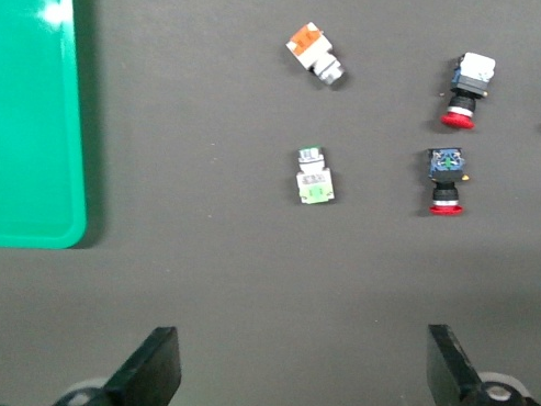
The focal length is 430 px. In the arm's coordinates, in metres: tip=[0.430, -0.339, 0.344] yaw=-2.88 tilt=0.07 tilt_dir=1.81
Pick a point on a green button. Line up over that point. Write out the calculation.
Green button: at (315, 177)
Where the gripper would land: (323, 200)
Offset right in the picture ≈ -0.007 m
Offset up in the picture ≈ 0.031 m
Picture right, in the arm's axes = (cos(yaw), sin(yaw)) = (cos(-2.88), sin(-2.88)) = (-0.966, -0.259)
Picture up, in the arm's axes = (-sin(yaw), cos(yaw)) = (0.259, -0.966)
Move = offset right × picture right + offset up × picture up = -0.007 × (-0.966, -0.259) + 0.031 × (0.259, -0.966) = (0.015, -0.028) m
Target = tip + move = (0.430, -0.339) + (0.015, -0.028) = (0.445, -0.367) m
Length of the move = √(0.015² + (-0.028)²) = 0.032 m
Lined up to begin with (within 0.02 m)? 0.032 ≥ 0.02, so no
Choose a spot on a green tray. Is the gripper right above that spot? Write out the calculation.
Green tray: at (74, 146)
Where the gripper would land: (323, 200)
Offset right in the picture ≈ -0.273 m
Offset up in the picture ≈ 0.072 m
Picture right, in the arm's axes = (cos(yaw), sin(yaw)) = (cos(-2.88), sin(-2.88)) = (-0.966, -0.259)
Picture up, in the arm's axes = (-sin(yaw), cos(yaw)) = (0.259, -0.966)
Move = offset right × picture right + offset up × picture up = -0.273 × (-0.966, -0.259) + 0.072 × (0.259, -0.966) = (0.282, 0.001) m
Target = tip + move = (0.430, -0.339) + (0.282, 0.001) = (0.712, -0.338) m
Length of the move = √(0.282² + 0.001²) = 0.282 m
Lined up (within 0.02 m)? 0.282 ≥ 0.02, so no
